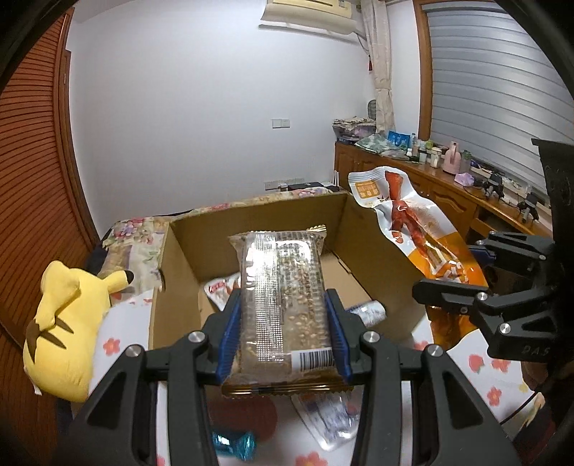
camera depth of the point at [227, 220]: 13 in
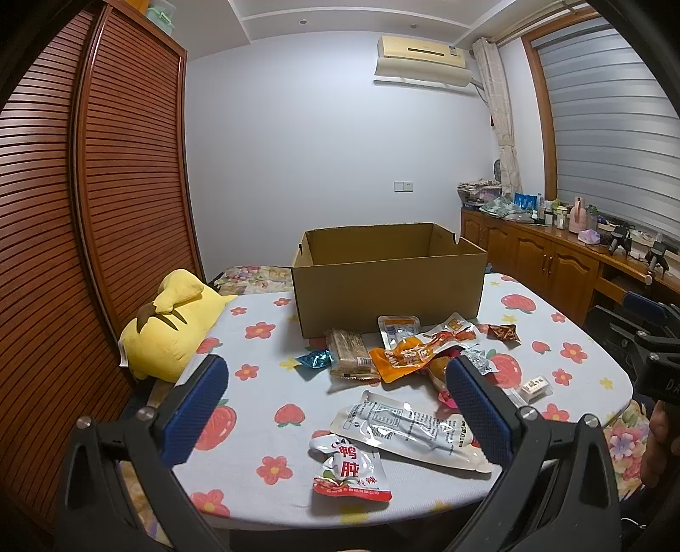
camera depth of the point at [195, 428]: 3 in
